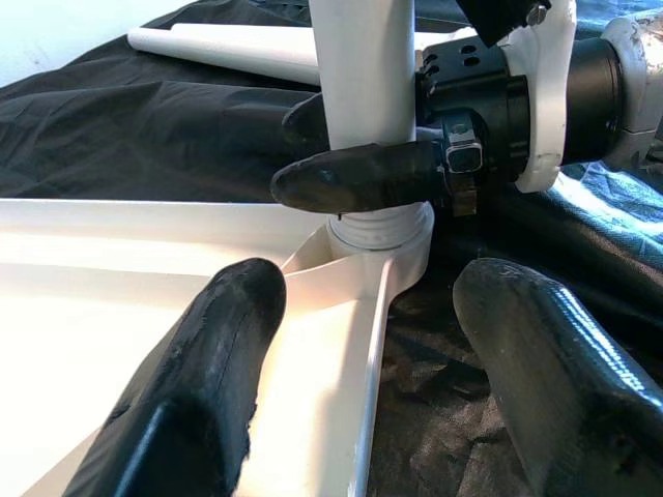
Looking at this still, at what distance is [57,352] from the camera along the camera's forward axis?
0.698ft

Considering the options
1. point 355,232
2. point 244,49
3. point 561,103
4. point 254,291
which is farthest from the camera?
point 244,49

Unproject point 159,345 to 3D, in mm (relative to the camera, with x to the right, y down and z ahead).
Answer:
(-28, 15, 66)

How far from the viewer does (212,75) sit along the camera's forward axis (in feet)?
1.401

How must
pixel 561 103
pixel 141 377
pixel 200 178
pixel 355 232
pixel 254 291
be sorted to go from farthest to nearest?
pixel 200 178
pixel 355 232
pixel 561 103
pixel 254 291
pixel 141 377

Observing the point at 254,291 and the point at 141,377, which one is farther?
the point at 254,291

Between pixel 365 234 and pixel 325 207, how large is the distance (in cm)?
3.0

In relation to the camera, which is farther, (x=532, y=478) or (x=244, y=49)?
(x=244, y=49)

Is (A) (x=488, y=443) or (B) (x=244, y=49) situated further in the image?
(B) (x=244, y=49)

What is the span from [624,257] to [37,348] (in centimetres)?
28.6

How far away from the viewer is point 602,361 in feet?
0.197

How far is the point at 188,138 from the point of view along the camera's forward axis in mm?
305

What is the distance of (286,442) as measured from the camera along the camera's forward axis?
16.2 cm

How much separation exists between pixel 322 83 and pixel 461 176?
2.65 inches

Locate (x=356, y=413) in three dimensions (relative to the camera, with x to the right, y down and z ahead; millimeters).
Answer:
(7, 64, 163)

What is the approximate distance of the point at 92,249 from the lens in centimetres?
25.6

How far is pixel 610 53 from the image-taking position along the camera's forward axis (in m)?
0.151

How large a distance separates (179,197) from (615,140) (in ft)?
0.812

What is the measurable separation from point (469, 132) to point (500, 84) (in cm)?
2.1

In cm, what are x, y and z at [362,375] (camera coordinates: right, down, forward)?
(1.0, 5.3, 17.4)

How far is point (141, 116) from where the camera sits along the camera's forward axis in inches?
13.15

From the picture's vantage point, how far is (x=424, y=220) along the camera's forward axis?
0.202 meters

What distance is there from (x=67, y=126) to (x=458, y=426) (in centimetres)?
37.7
